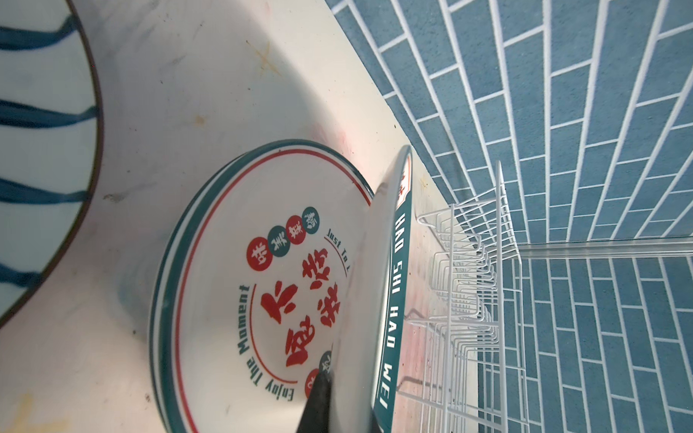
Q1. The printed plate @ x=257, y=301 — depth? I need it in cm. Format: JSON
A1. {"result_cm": 14.5}

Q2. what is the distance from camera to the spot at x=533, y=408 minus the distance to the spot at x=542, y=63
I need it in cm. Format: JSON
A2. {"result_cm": 31.1}

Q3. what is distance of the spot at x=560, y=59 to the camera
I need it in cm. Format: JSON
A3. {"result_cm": 31.4}

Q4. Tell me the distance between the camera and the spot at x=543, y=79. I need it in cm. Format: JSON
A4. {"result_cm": 33.6}

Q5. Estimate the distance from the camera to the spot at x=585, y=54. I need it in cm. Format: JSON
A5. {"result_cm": 30.5}

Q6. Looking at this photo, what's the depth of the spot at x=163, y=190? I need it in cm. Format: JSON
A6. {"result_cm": 12.8}

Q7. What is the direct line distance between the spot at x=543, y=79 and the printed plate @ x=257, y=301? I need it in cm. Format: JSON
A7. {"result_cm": 40.4}

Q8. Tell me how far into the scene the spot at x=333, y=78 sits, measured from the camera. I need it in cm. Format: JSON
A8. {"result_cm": 26.4}

